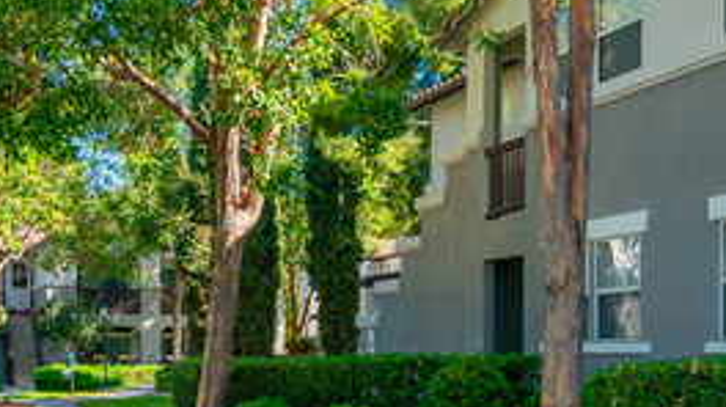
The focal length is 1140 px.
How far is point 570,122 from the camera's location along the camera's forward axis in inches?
446

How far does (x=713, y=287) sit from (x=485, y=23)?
7.79 m

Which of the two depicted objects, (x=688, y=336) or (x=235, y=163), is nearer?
(x=688, y=336)

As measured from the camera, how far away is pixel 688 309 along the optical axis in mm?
13425

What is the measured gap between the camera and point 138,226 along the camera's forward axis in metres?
36.8

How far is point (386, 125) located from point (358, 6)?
71.2 inches

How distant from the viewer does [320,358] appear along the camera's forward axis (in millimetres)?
17767

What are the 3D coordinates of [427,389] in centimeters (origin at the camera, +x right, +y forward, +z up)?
(83, 1467, -239)

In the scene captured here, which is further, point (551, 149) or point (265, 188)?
point (265, 188)

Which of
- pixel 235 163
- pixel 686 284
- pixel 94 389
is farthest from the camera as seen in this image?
pixel 94 389

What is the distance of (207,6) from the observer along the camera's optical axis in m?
14.3

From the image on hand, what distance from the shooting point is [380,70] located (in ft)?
61.1

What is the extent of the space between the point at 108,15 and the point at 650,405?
8288mm

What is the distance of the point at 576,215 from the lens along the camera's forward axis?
11242mm

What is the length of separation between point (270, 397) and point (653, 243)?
7387 millimetres

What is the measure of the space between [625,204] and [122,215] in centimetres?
2418

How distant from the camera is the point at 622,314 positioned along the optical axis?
1497cm

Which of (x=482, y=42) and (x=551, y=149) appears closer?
(x=551, y=149)

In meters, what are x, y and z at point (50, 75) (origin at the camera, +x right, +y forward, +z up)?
(-4.45, 16.27, 1.82)

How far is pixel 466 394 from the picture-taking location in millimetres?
13326

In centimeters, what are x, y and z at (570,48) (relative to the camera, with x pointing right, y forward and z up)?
(207, 1152, 155)

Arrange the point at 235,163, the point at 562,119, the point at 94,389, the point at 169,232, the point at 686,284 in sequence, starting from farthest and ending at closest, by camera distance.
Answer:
the point at 94,389 → the point at 169,232 → the point at 235,163 → the point at 686,284 → the point at 562,119

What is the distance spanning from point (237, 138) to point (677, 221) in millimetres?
6535
